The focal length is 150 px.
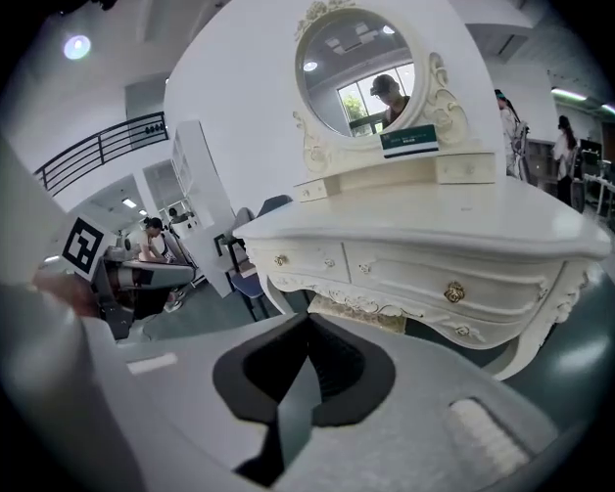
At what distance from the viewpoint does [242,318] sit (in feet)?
3.684

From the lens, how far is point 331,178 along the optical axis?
21.44 inches

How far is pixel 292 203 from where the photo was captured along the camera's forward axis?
705 mm

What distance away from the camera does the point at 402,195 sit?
1.025 feet

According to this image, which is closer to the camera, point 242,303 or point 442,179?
point 442,179

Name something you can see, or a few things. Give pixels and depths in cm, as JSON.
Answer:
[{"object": "drawers", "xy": [406, 266], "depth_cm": 21.3}]

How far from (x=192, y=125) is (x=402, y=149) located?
1818 mm

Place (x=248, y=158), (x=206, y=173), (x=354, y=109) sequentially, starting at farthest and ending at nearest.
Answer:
(x=206, y=173) > (x=248, y=158) > (x=354, y=109)

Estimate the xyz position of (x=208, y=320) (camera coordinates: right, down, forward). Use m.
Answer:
(-0.954, 0.716, 1.186)

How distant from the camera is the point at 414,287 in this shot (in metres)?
0.219

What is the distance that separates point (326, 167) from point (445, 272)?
1.916ft

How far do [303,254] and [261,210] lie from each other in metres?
0.779

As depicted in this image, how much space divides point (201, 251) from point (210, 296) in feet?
2.059

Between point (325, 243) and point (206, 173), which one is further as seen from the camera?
point (206, 173)

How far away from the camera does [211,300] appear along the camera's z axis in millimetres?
1461

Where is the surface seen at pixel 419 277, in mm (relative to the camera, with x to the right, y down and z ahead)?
(182, 51, 204)

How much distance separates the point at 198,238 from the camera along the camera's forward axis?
4.014 feet

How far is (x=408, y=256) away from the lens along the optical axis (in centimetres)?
20.1
